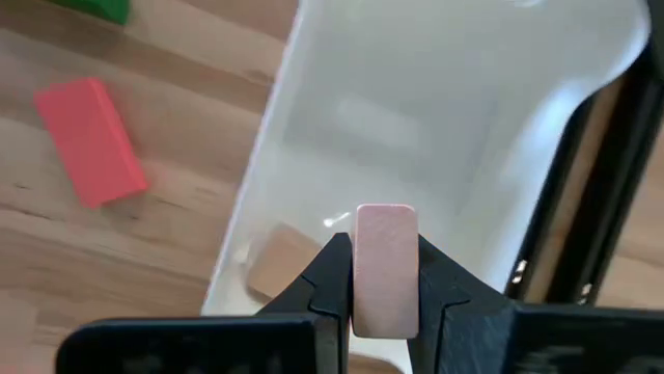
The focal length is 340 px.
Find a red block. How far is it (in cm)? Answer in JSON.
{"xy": [89, 140], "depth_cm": 16.9}
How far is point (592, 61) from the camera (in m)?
0.160
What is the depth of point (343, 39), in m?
0.199
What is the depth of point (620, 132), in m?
0.232
